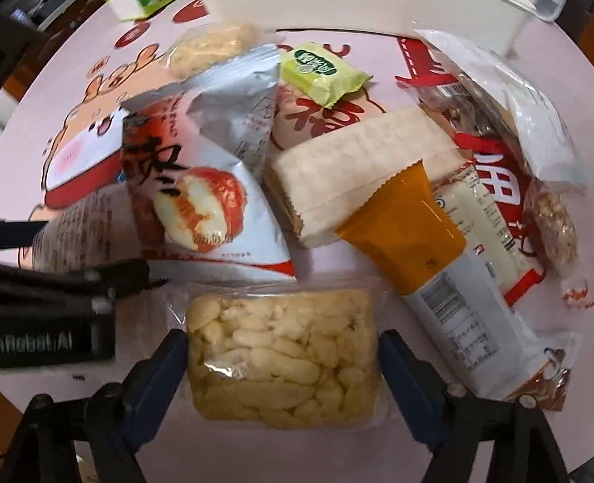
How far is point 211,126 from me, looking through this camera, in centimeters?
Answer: About 9.2 centimeters
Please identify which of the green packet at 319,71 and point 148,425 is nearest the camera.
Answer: Point 148,425
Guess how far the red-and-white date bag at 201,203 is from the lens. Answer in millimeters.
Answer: About 104 millimeters
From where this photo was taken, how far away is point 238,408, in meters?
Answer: About 0.092 meters
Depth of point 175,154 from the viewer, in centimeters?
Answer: About 9.3 centimeters
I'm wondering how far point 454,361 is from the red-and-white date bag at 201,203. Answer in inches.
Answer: About 5.3 inches
